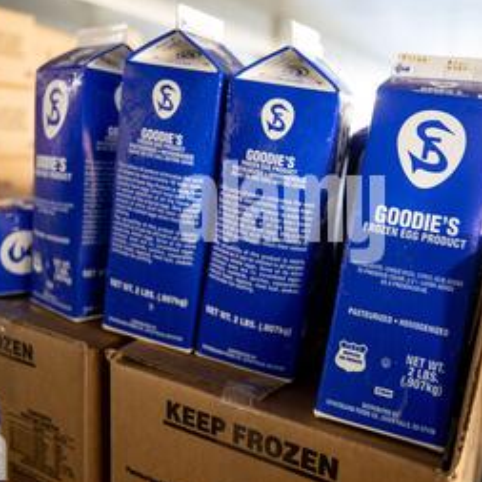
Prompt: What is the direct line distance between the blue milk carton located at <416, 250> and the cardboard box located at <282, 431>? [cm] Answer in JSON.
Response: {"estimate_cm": 13.6}

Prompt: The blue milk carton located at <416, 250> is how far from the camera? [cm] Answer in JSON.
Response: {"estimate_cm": 34.0}

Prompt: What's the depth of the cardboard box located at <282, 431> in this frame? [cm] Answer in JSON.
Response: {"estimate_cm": 36.7}

